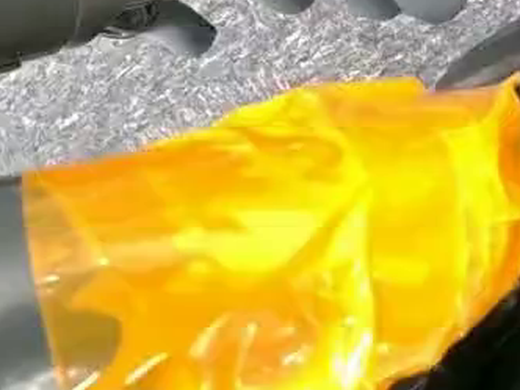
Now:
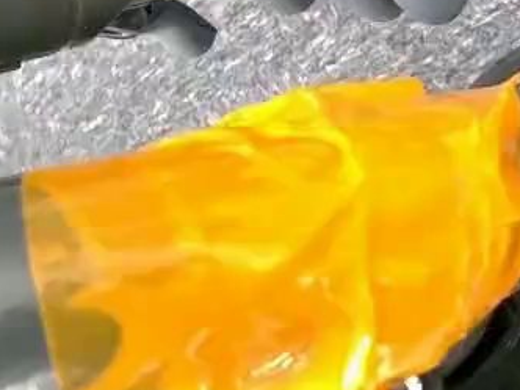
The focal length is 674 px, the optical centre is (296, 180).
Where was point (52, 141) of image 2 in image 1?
[27, 138]
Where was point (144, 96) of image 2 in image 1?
[120, 93]
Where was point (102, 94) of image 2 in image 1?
[77, 91]
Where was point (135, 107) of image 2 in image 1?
[111, 104]
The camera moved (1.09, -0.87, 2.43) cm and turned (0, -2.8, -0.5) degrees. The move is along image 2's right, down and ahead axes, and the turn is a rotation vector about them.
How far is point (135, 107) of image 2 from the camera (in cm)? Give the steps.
Same point in image 1: (111, 104)
Lens distortion: small
Without the rotation = (111, 104) rotated by (0, 2.8, 0.5) degrees = (147, 103)
Shift in x = 147 - 135 = 12 px
Pixels from centre = 147 - 296 = -149 px
Depth = (focal length * move right - pixels from centre * move ahead) / shift = (674 * 1.09 - (-149) * 2.43) / 12 = (734.66 - (-362.07)) / 12 = 1096.73 / 12 = 91.4 cm
